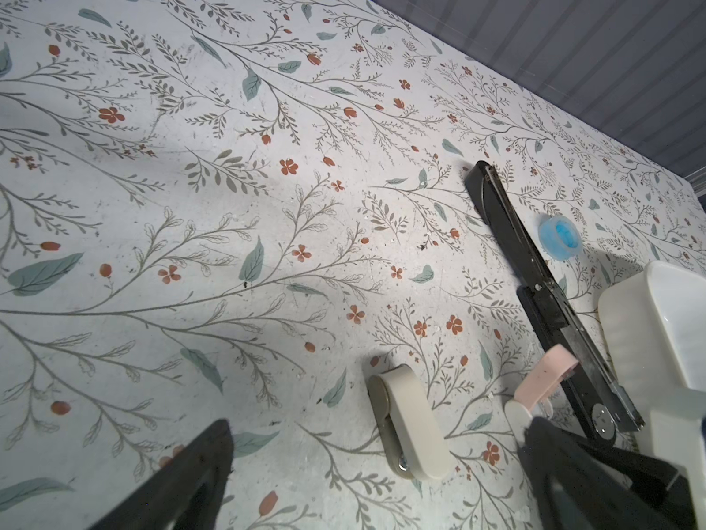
Q1. What depth would a depth sensor at the camera report for the surface at (185, 271)?
A: 0.056 metres
B: 0.210 metres
C: 0.087 metres
D: 0.135 metres
A1. B: 0.210 metres

Q2. Distance of the surface at (405, 462) from the lens?
A: 0.044 metres
B: 0.093 metres
C: 0.021 metres
D: 0.194 metres
A2. D: 0.194 metres

Q3. Guess how far the surface at (528, 484) is from the lens.
A: 0.223 metres
B: 0.124 metres
A3. A: 0.223 metres

Q4. How far off is the surface at (633, 469) from whoever took this picture?
A: 0.019 metres
B: 0.086 metres
C: 0.040 metres
D: 0.183 metres
A4. D: 0.183 metres

Q5. Out of the surface at (377, 228) and the surface at (340, 329), which one is the farther away?
A: the surface at (340, 329)
B: the surface at (377, 228)
A5. B: the surface at (377, 228)

Q6. Say whether the surface at (66, 440) is located less than 0.077 metres from the camera that shot this.
A: Yes
B: No
A6. B: No

